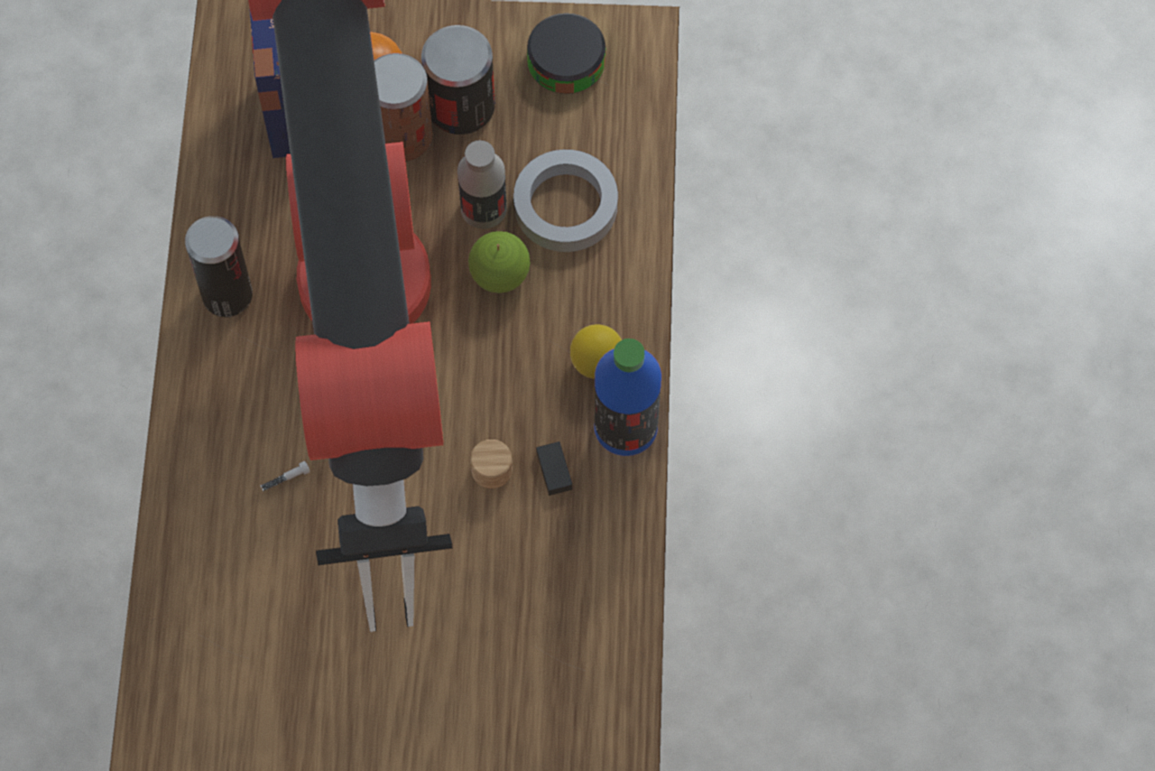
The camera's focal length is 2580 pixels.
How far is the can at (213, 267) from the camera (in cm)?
258.0
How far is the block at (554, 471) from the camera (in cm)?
268.3
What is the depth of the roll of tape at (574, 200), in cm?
270.6
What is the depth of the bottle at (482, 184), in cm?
263.6
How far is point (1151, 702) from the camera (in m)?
3.261
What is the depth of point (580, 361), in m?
2.618
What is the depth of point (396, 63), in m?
2.666
